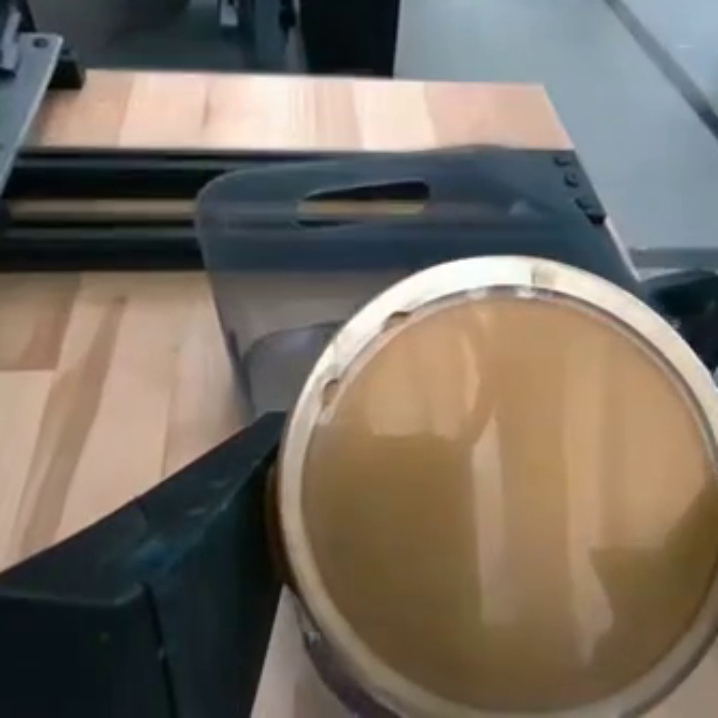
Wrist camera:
How far is the short round brown-topped jar at pixel column 504, row 508 from the end of the gripper fingers (cm)? Round it.
3 centimeters

